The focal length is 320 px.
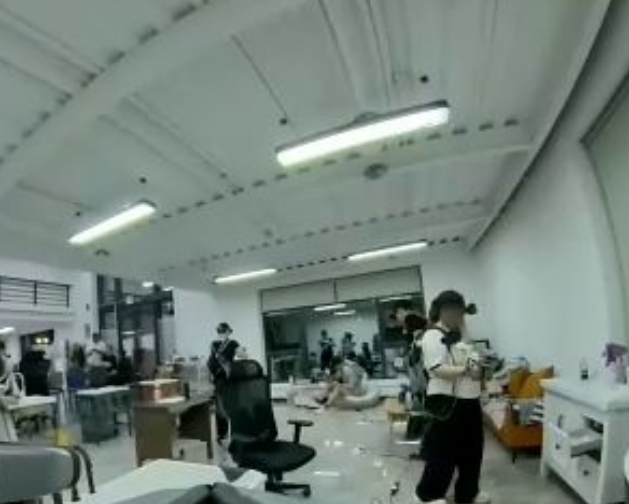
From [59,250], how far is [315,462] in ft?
13.80

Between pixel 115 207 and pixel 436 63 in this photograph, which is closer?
pixel 436 63

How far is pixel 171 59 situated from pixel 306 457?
2580 mm

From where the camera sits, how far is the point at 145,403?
2586 millimetres

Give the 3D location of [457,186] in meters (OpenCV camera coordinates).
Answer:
(1.748, -0.822, 4.126)

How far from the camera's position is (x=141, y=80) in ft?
4.99

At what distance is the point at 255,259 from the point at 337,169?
2.42m

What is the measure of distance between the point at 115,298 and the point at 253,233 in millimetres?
2602

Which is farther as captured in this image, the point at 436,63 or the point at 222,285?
the point at 222,285

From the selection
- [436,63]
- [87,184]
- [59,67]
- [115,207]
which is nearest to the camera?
[59,67]

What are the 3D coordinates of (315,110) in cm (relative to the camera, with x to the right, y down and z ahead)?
(3.9, -104.0, 245.2)

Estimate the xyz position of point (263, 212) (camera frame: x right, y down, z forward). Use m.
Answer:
(-0.605, -0.500, 4.051)

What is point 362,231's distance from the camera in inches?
202.82

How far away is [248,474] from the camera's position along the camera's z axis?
4.650ft

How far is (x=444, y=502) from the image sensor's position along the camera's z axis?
1862 millimetres

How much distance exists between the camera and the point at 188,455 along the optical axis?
2.97m

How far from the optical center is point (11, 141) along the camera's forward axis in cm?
173.1

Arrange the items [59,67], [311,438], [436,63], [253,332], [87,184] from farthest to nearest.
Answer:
[253,332]
[311,438]
[87,184]
[436,63]
[59,67]

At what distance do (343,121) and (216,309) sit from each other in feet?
11.46

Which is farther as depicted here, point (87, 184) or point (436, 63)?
point (87, 184)

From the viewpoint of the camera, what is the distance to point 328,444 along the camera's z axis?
11.369 feet

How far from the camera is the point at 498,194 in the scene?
407.0 centimetres

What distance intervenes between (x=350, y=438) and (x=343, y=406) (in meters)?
1.77
